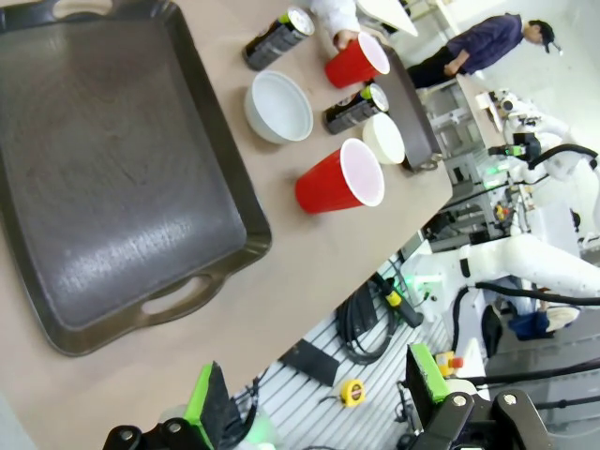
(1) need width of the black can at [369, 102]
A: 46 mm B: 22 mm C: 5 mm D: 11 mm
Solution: A
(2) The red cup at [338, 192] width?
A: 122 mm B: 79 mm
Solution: B
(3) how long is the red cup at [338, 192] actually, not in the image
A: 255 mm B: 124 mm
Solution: B
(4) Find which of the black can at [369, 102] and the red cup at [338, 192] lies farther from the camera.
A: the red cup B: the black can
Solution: B
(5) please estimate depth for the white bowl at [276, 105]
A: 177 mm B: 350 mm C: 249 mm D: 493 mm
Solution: D
